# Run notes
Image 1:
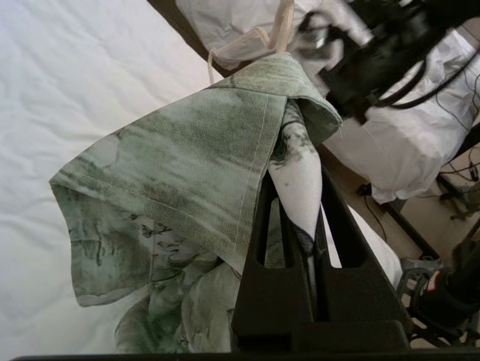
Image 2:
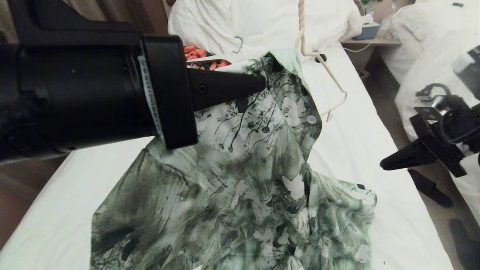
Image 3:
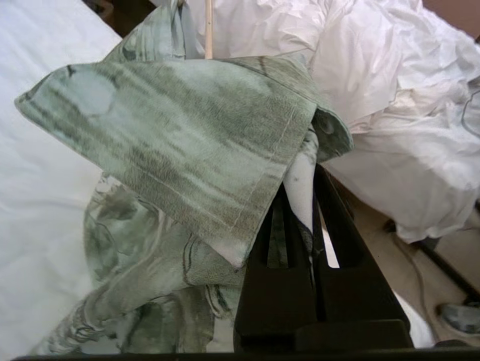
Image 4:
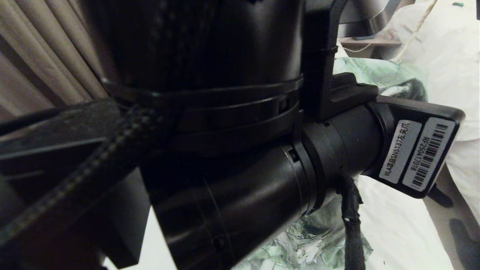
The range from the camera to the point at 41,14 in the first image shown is 0.621 metres.
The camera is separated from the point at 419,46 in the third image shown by 1.017 metres.
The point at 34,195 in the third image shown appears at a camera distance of 0.488 metres.
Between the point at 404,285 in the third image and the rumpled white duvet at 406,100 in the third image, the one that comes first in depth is the rumpled white duvet at 406,100 in the third image.
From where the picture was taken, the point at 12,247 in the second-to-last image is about 0.444 metres away.
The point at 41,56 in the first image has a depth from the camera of 0.583 metres.
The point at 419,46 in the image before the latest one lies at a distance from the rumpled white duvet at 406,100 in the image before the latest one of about 0.226 metres.
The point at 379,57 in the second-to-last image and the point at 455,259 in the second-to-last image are 1.126 metres apart.
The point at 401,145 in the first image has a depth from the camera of 1.056 metres.
